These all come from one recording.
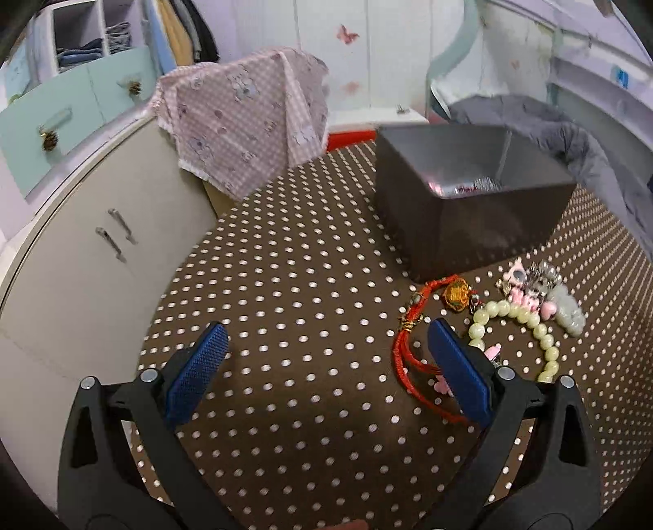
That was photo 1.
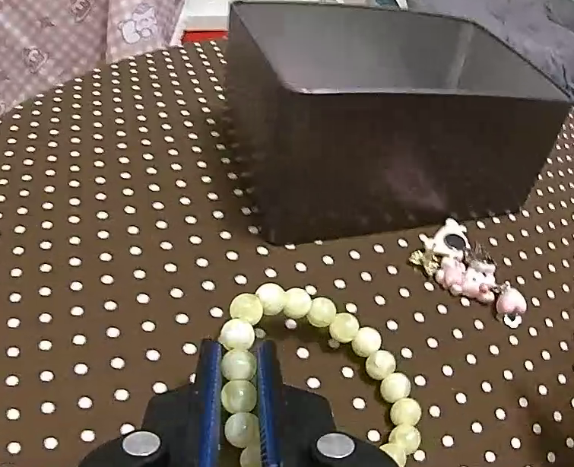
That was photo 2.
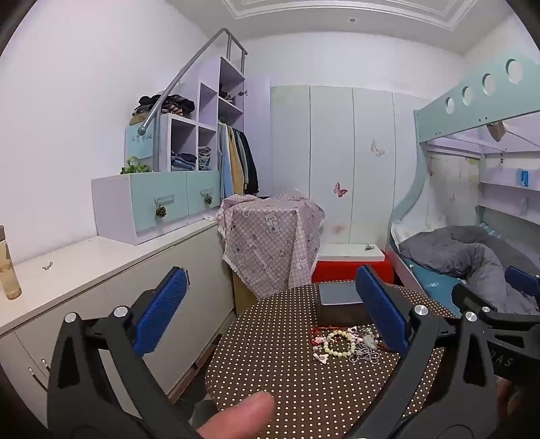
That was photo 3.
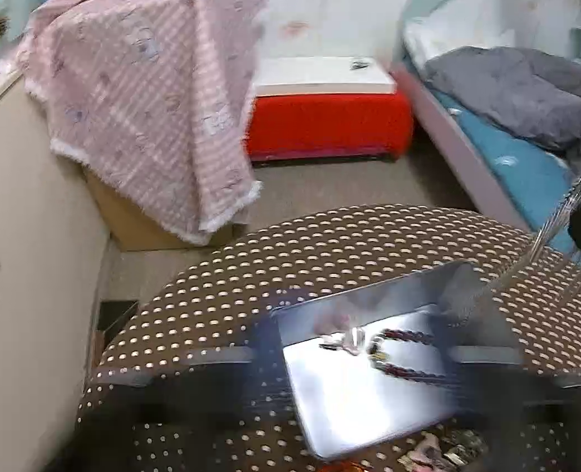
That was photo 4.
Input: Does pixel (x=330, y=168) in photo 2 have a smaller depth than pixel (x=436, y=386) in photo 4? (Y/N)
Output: Y
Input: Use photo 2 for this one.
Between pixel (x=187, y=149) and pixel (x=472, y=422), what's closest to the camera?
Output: pixel (x=472, y=422)
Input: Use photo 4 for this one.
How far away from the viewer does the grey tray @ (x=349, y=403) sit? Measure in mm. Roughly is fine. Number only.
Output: 221
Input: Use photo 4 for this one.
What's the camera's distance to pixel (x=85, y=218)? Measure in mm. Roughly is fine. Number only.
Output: 951
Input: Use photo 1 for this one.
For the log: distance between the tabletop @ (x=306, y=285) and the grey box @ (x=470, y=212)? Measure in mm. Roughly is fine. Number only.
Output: 106
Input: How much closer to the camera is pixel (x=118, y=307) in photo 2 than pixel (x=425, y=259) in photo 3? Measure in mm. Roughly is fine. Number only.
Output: 970
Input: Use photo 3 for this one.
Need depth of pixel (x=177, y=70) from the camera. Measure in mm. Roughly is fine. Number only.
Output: 1254
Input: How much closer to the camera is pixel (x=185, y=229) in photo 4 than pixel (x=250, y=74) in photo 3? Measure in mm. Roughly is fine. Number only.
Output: 730
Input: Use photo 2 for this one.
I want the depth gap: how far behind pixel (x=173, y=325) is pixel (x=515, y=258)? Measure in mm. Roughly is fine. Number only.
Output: 47
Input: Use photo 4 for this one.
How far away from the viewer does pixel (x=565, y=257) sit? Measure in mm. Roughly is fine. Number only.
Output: 292
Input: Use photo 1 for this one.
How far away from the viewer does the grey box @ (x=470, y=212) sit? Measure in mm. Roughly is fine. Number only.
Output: 111
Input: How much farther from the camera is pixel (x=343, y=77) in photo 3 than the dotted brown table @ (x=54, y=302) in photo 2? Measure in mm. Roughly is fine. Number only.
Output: 1421
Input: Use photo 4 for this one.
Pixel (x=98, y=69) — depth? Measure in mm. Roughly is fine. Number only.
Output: 664
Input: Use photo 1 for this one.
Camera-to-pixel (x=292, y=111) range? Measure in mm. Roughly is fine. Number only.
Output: 694
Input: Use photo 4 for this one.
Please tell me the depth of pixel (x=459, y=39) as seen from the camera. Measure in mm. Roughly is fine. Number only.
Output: 1273
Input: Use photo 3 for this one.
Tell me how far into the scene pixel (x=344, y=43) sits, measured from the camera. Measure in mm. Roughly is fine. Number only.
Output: 1489
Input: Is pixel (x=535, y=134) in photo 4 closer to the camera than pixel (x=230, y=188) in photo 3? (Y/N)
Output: Y
